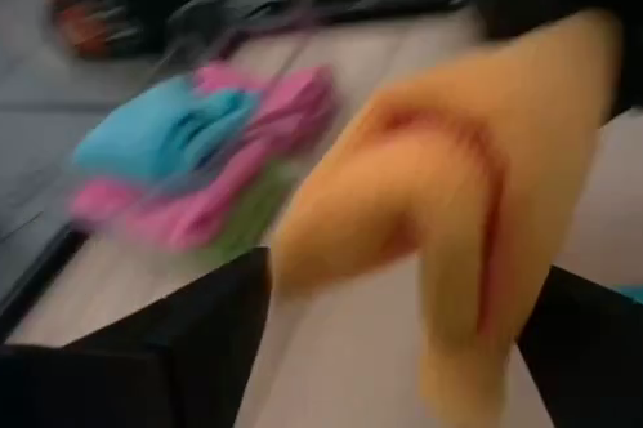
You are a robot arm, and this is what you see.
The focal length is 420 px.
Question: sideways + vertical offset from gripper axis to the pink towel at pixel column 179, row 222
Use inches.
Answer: Aligning the claw with the pink towel at pixel column 179, row 222 in the gripper's own frame takes 5.2 inches to the left and 2.2 inches down.

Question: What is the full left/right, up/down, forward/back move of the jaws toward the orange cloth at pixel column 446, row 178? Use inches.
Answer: Move 0.2 inches to the right, 1.3 inches up and 0.9 inches back.

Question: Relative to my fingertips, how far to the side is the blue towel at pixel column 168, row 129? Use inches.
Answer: Maybe 5.5 inches to the left.

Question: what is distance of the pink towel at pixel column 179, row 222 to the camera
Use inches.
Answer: 11.3 inches or so.

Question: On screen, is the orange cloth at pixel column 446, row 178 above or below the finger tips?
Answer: The orange cloth at pixel column 446, row 178 appears above the finger tips in the photo.

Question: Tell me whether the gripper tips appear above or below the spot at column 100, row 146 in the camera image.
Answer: In the camera image, the gripper tips are below the spot at column 100, row 146.

